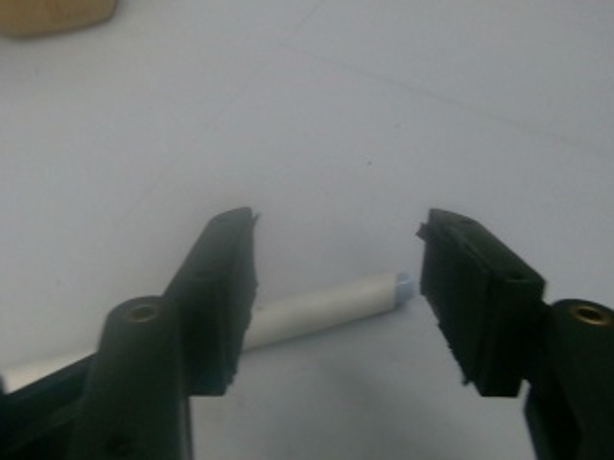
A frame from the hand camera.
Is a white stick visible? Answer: Yes
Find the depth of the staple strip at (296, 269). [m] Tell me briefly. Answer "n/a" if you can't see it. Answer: n/a
